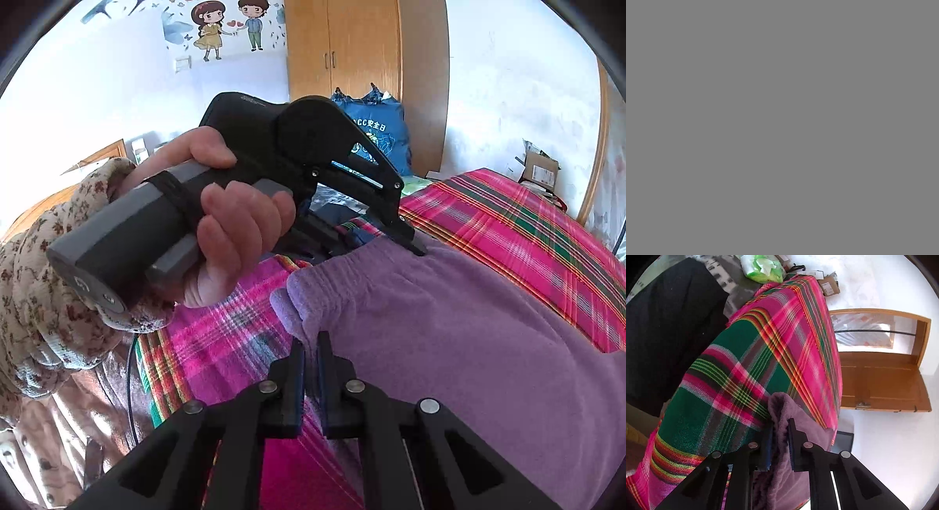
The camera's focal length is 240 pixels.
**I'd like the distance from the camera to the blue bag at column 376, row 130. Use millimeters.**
About 574 mm.

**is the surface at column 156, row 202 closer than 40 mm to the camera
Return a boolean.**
False

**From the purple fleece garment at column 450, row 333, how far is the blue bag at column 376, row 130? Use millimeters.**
About 641 mm.

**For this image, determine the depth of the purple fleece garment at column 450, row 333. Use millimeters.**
About 128 mm.

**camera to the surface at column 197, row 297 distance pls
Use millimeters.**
About 100 mm.

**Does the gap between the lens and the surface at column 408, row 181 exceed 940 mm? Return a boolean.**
False

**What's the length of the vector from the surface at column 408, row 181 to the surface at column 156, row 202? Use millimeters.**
About 726 mm.

